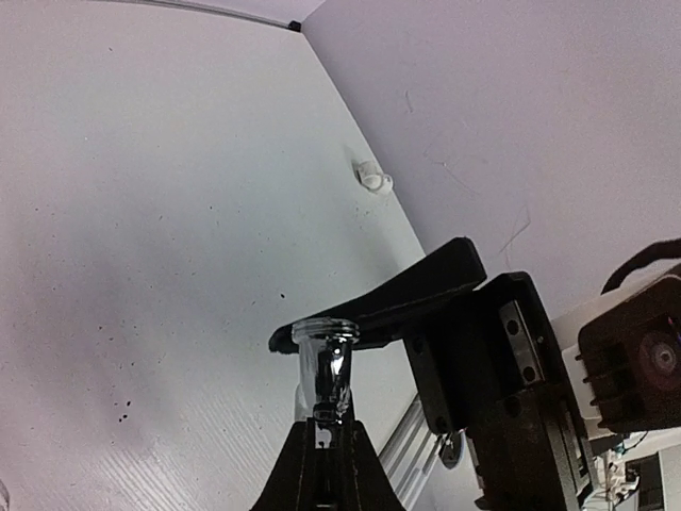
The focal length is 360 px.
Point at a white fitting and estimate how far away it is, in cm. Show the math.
Position in the image: (372, 177)
Endpoints: (360, 164), (388, 193)
Size in pixels = sqrt((388 - 360)**2 + (193 - 164)**2) = 40 px
True size ~ 7.2 cm
Depth = focal length * true size / size in pixels = 360 * 7.2 / 40 = 64.8 cm
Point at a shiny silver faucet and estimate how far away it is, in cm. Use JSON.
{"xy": [325, 367], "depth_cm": 9.9}
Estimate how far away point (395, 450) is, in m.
0.429
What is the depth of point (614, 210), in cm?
51.5
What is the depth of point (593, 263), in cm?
56.3
